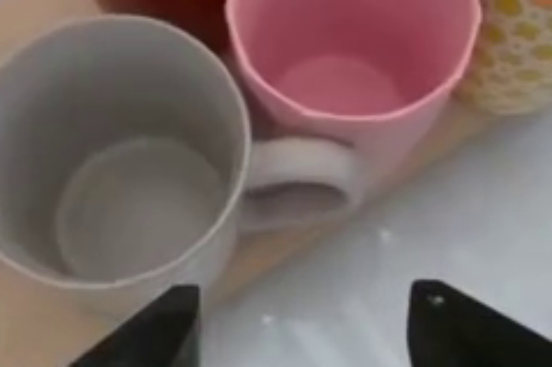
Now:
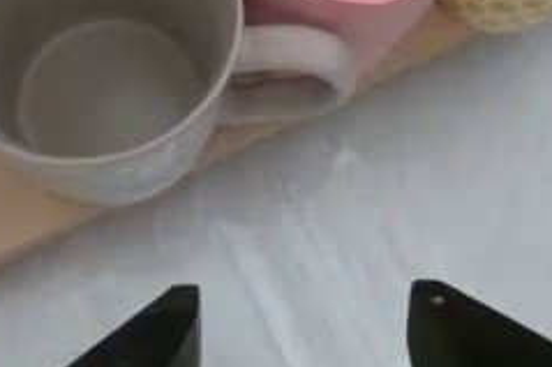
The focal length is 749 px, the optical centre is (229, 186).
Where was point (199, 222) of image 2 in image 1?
[252, 334]
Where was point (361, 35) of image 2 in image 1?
[370, 146]
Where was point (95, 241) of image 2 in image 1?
hidden
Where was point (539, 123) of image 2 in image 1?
out of view
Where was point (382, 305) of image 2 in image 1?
out of view
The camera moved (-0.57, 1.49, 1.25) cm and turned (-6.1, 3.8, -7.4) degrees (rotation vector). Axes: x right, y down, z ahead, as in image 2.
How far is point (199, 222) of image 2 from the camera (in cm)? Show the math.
Same point in image 1: (252, 334)
Lens distortion: small
With the camera's turn undone = (252, 334) rotated by (6.1, -3.8, 7.4) degrees = (189, 251)
Disparity in y = 251 - 222 = 29 px
Pixels from centre = 251 - 186 = 65 px
Depth = (focal length · move down - pixels from centre · move ahead) / disparity = (749 · 1.49 - 65 · 1.25) / 29 = (1116.01 - 81.25) / 29 = 1034.76 / 29 = 35.7 cm
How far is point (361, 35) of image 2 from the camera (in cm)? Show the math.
Same point in image 1: (370, 146)
Lens distortion: small
With the camera's turn undone = (370, 146) rotated by (6.1, -3.8, 7.4) degrees = (329, 82)
Disparity in y = 82 - 35 = 47 px
Pixels from centre = 82 - 186 = -104 px
Depth = (focal length · move down - pixels from centre · move ahead) / disparity = (749 · 1.49 - (-104) · 1.25) / 47 = (1116.01 - (-130)) / 47 = 1246.01 / 47 = 26.5 cm
